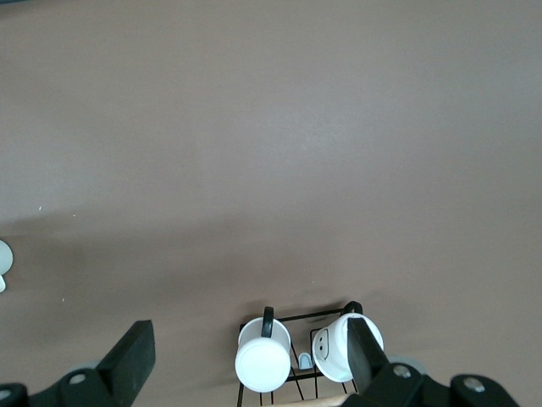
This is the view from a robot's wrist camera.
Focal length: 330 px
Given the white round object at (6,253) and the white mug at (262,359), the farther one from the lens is the white round object.
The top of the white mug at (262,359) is 15 centimetres above the table.
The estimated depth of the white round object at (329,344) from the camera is 54 centimetres.
